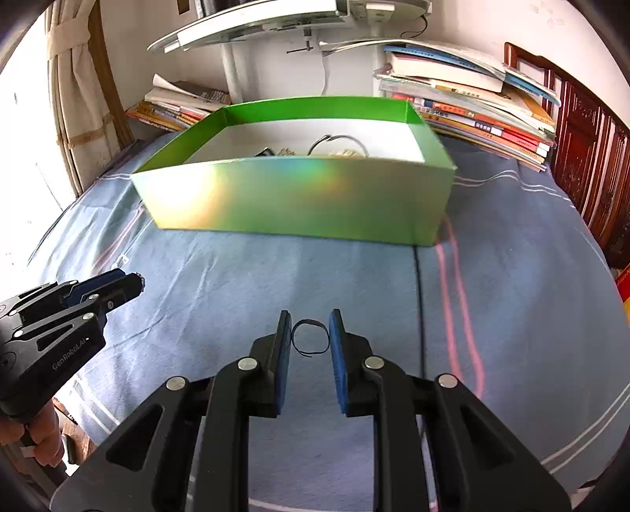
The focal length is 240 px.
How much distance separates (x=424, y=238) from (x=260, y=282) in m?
0.130

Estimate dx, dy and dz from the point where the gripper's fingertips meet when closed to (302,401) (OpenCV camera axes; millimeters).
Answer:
(-6, 45, -11)

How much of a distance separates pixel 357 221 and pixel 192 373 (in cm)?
15.8

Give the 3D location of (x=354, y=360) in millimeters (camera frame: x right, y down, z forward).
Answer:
(15, 37, 79)

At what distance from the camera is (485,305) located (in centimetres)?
14.1

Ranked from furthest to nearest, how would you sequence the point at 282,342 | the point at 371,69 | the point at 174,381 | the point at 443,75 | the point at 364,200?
the point at 371,69 → the point at 443,75 → the point at 364,200 → the point at 282,342 → the point at 174,381

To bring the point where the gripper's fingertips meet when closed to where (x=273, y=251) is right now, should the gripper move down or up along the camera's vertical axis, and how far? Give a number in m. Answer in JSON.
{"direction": "up", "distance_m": 0.040}

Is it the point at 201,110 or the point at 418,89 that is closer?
the point at 418,89

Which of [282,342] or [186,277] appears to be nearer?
[282,342]

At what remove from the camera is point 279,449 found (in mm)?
99

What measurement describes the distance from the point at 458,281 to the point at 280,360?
0.473 feet

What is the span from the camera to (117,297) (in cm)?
12.0

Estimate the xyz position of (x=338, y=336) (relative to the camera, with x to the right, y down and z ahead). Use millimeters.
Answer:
(11, 32, 94)

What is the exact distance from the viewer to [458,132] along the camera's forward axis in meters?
0.298

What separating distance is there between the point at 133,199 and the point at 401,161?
0.371 m

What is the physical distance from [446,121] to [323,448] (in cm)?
42.3

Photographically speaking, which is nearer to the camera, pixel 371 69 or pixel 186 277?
pixel 186 277

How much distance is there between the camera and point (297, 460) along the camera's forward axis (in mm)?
94

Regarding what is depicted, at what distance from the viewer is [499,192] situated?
0.217 metres

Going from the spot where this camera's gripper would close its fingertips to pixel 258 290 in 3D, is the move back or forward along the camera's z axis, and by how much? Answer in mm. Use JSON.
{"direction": "forward", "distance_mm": 42}

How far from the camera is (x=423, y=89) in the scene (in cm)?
26.4

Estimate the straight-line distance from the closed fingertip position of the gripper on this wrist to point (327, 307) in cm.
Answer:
3.0

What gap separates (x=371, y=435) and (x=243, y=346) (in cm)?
9.4

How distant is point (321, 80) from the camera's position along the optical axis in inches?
19.21

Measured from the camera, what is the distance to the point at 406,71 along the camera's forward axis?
245mm

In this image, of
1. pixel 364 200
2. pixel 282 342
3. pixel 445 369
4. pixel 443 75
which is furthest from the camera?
pixel 443 75

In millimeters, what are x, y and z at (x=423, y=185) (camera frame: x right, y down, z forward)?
(73, -46, 142)
